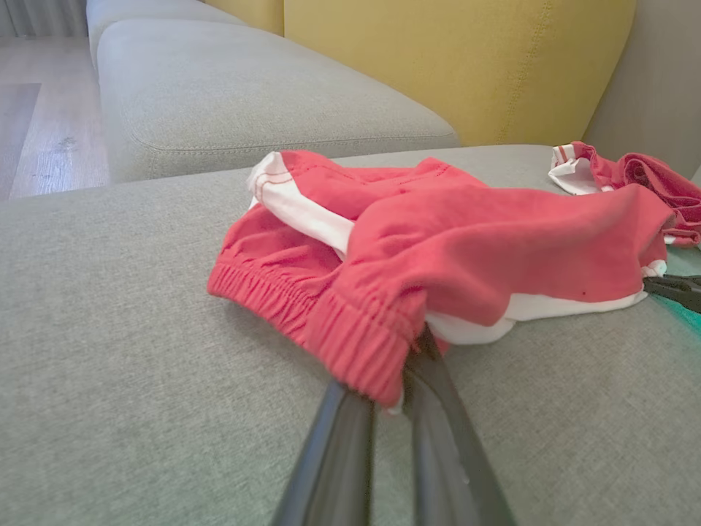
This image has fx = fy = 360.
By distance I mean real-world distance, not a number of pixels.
Q: What's the straight distance from the point at <3, 317> over to the point at <22, 486>?
A: 8.5 cm.
Q: Locate the elastic waistband with one point. If it isn't there, say skip.
A: <359, 351>
Q: distance camera the point at <588, 402>
A: 15.1 cm.
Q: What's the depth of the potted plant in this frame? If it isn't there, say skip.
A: skip
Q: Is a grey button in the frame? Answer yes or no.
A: No.
